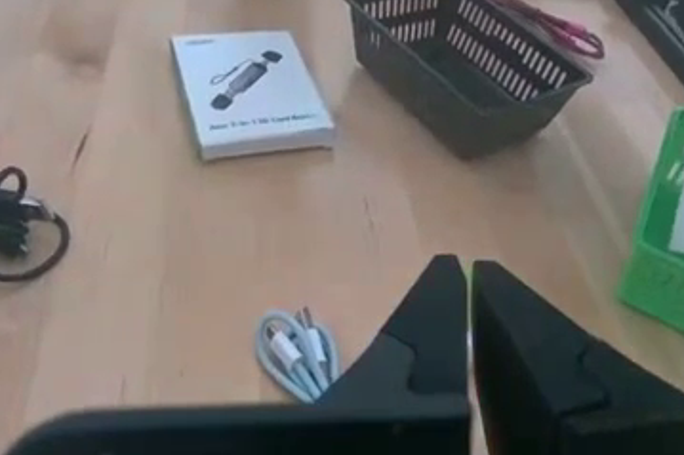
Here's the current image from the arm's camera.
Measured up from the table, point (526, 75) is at 2.6 cm.
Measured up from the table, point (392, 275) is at 0.0 cm.
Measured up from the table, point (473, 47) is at 1.8 cm.
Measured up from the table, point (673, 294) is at 3.0 cm.
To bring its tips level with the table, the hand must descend 18.2 cm.
